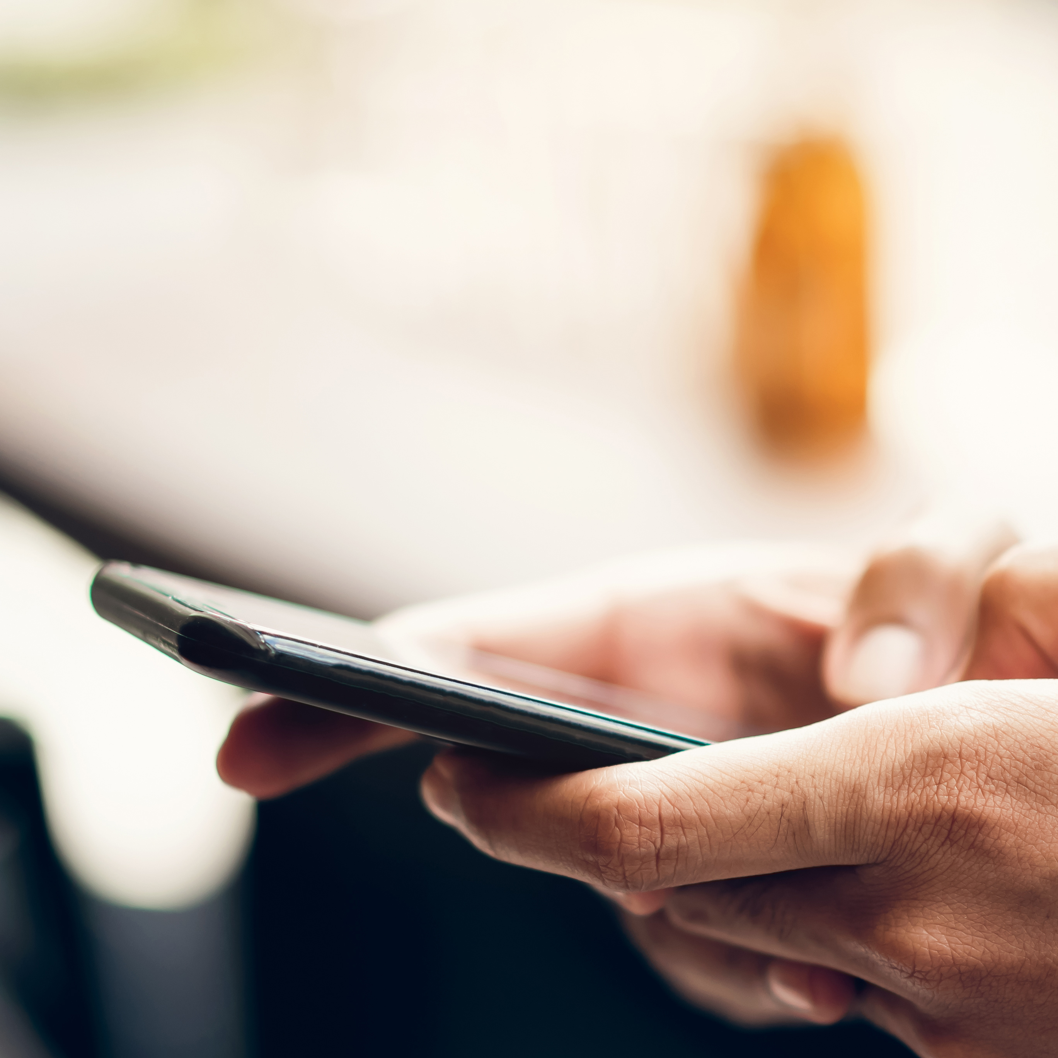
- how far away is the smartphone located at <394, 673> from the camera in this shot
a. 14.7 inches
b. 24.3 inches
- a
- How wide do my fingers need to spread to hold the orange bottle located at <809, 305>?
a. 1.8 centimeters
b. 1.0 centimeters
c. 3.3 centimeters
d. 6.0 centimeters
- d
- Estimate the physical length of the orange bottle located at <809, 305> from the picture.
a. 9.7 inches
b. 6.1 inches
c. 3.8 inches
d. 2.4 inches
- b
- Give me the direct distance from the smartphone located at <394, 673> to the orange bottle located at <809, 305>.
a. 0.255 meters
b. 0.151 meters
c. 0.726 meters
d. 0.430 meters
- c
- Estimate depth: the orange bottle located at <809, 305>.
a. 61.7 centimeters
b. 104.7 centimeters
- b
